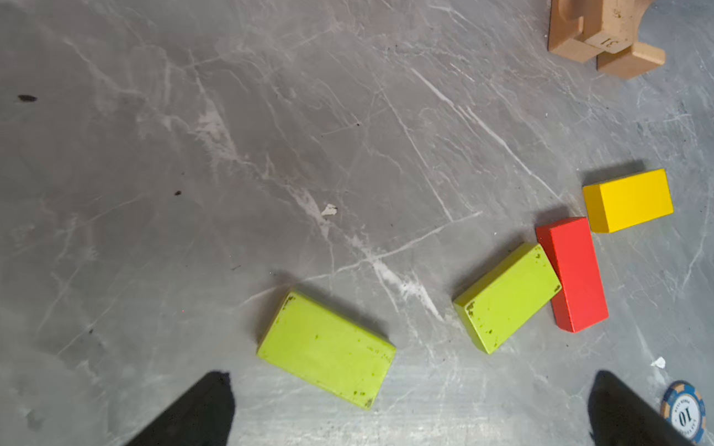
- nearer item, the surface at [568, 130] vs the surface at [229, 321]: The surface at [229, 321].
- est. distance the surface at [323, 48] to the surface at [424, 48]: 6.1cm.
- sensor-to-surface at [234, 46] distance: 19.4cm.
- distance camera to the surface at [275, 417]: 19.8cm.
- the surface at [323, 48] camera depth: 20.2cm.
